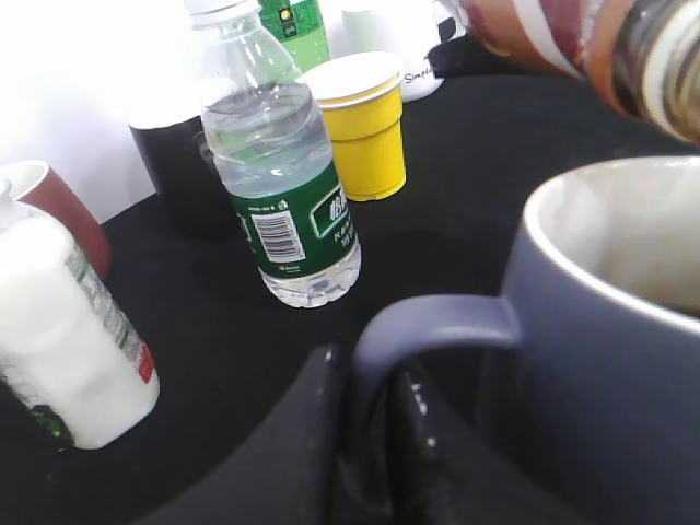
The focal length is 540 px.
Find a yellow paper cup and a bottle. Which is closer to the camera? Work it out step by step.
Yellow paper cup: at (356, 92), depth: about 33.2 cm
Bottle: at (270, 147), depth: about 24.9 cm
Compare the depths: 24.9 < 33.2
Closer to the camera: bottle
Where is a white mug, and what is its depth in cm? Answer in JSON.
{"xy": [399, 27], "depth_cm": 47.5}
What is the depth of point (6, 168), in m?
0.36
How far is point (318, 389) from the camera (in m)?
0.10
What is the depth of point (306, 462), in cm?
7.5
